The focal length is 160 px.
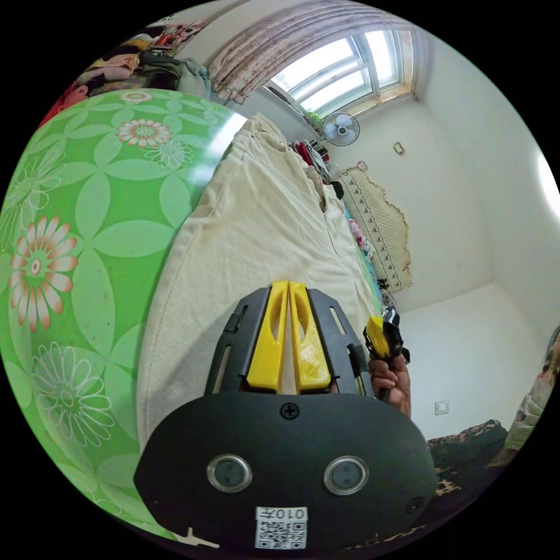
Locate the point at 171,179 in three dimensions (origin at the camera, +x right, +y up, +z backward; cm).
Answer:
(-12.2, 11.4, -14.2)

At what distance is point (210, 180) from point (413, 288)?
3795 millimetres

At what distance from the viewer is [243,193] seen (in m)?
0.208

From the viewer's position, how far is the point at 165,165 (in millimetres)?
138

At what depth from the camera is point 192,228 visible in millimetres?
145

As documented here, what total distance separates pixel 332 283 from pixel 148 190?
29.8 cm

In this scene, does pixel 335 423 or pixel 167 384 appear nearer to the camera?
pixel 335 423

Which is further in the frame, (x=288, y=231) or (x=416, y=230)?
(x=416, y=230)

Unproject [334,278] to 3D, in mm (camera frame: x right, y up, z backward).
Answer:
(102, 2, -299)

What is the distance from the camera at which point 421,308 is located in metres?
2.734

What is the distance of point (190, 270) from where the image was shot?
133 millimetres

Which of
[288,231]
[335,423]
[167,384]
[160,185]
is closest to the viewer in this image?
[335,423]

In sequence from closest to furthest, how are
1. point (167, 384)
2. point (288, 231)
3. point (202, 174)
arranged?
1. point (167, 384)
2. point (202, 174)
3. point (288, 231)

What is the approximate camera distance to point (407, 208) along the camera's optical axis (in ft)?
7.379

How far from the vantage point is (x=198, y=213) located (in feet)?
0.507

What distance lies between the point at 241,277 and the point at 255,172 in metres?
0.193

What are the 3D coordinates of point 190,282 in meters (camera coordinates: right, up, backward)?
(-0.076, -0.002, -0.129)

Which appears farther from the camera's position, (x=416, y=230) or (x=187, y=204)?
(x=416, y=230)

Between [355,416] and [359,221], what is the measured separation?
10.700ft

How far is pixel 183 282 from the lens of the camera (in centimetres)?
12.5

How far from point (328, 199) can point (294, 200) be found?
281 mm

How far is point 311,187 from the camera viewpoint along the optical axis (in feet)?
1.287

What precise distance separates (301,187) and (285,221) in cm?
15.3
